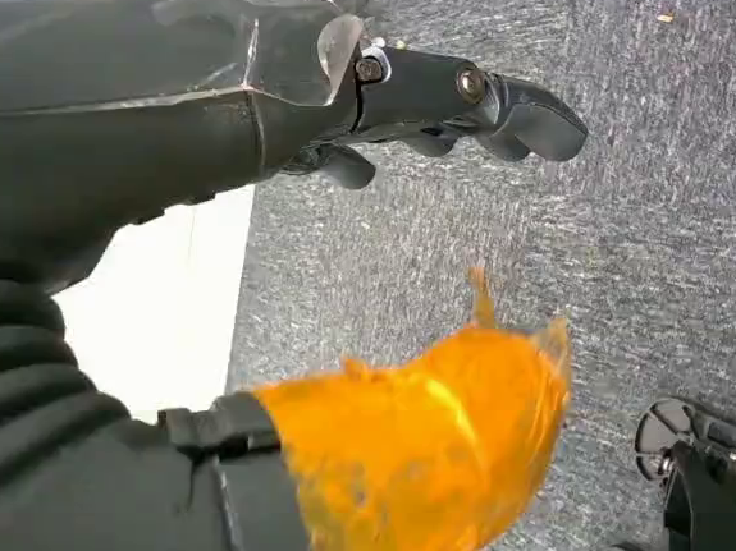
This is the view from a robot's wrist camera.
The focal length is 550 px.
* **point (325, 262)/point (406, 253) farther from lens:** point (325, 262)
* **point (593, 526)/point (707, 431) farther from lens:** point (593, 526)
* **point (282, 278)/point (603, 21) farther from lens:** point (282, 278)
* **range to point (734, 50) (metres):** 0.438
